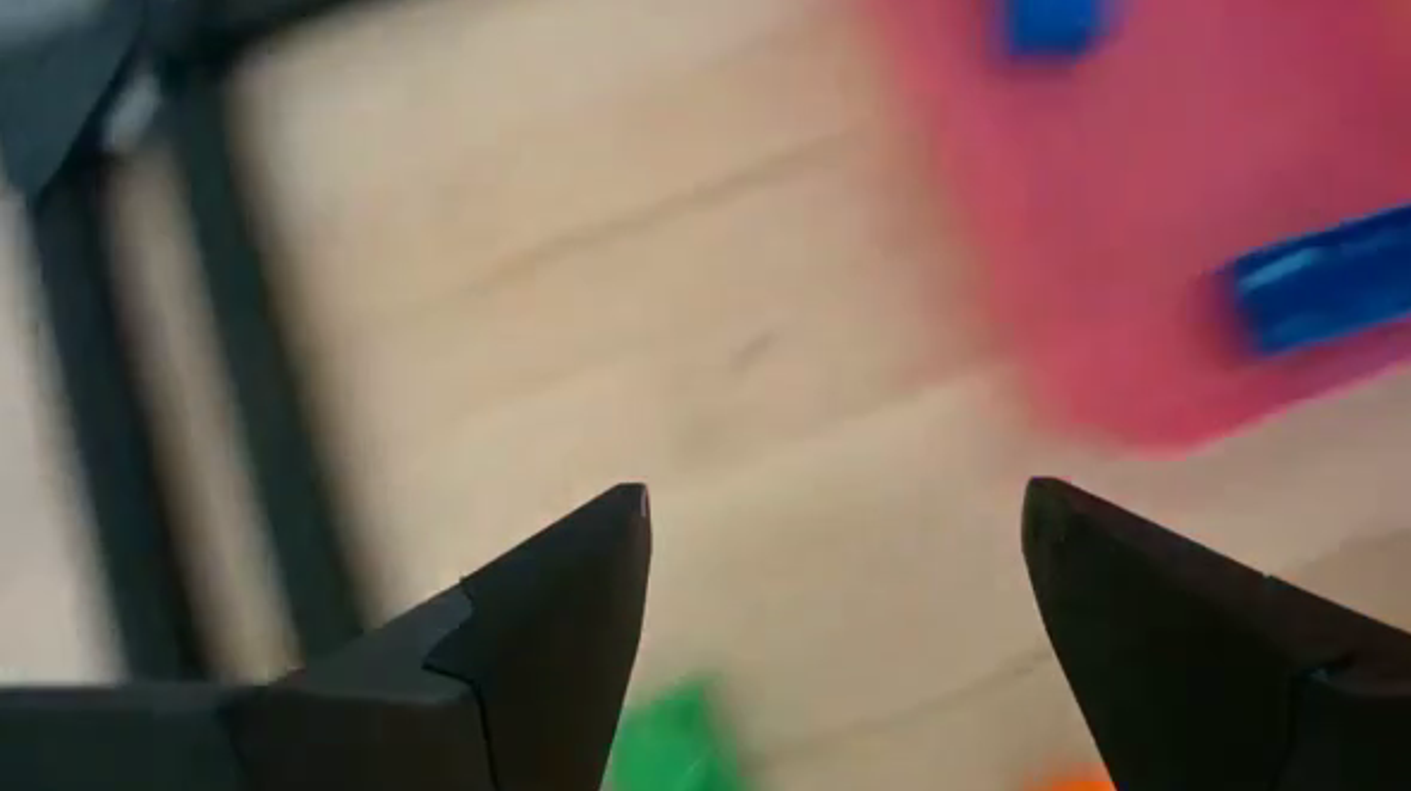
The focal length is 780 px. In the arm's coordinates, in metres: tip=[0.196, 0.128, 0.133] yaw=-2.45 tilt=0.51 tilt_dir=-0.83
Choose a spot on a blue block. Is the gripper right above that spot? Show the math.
Blue block: at (1347, 278)
Where the gripper would land: (816, 506)
Offset right in the image ≈ 0.159 m
Offset up in the image ≈ 0.066 m
Image right, in the arm's axes = (cos(yaw), sin(yaw)) = (cos(-2.45), sin(-2.45)) = (-0.770, -0.638)
Image up, in the arm's axes = (-sin(yaw), cos(yaw)) = (0.638, -0.770)
Move = offset right × image right + offset up × image up = 0.159 × (-0.770, -0.638) + 0.066 × (0.638, -0.770) = (-0.080, -0.152) m
Goal = tip + move = (0.196, 0.128) + (-0.080, -0.152) = (0.116, -0.024) m
Length of the move = √((-0.080)² + (-0.152)²) = 0.172 m
Lined up (within 0.02 m)? 0.172 ≥ 0.02, so no
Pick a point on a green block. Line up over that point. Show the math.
Green block: at (673, 751)
Where the gripper would land: (816, 506)
Offset right in the image ≈ -0.042 m
Offset up in the image ≈ -0.068 m
Image right, in the arm's axes = (cos(yaw), sin(yaw)) = (cos(-2.45), sin(-2.45)) = (-0.770, -0.638)
Image up, in the arm's axes = (-sin(yaw), cos(yaw)) = (0.638, -0.770)
Move = offset right × image right + offset up × image up = -0.042 × (-0.770, -0.638) + (-0.068) × (0.638, -0.770) = (-0.011, 0.079) m
Goal = tip + move = (0.196, 0.128) + (-0.011, 0.079) = (0.185, 0.207) m
Length of the move = √((-0.011)² + 0.079²) = 0.080 m
Already lined up (within 0.02 m)? 0.080 ≥ 0.02, so no
